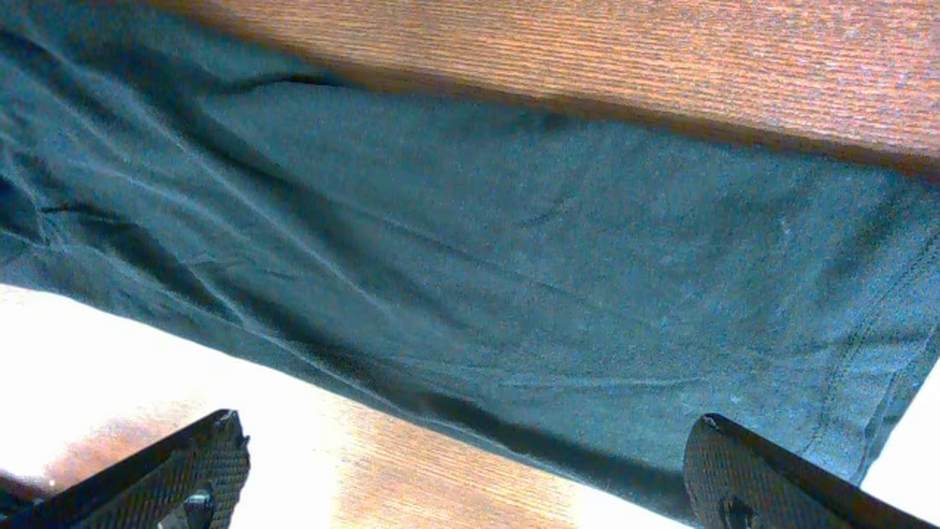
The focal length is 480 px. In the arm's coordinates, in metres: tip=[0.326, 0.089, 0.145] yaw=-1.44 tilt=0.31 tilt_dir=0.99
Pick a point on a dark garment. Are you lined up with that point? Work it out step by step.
Dark garment: pixel (550, 279)
Going straight down, the gripper lands at: (539, 267)
Error right in the picture ≈ 0.005 m
Error up in the picture ≈ -0.006 m
Picture right, in the arm's axes = (cos(yaw), sin(yaw)) = (cos(-1.44), sin(-1.44)) = (0.130, -0.991)
Picture up, in the arm's axes = (-sin(yaw), cos(yaw)) = (0.991, 0.130)
Move = error right · picture right + error up · picture up = 0.005 · (0.130, -0.991) + (-0.006) · (0.991, 0.130) = (-0.005, -0.006) m
Target = tip + move = (0.326, 0.089) + (-0.005, -0.006) = (0.321, 0.083) m
Length of the move = √((-0.005)² + (-0.006)²) = 0.008 m
Lined up (within 0.02 m)? 0.008 < 0.02, so yes
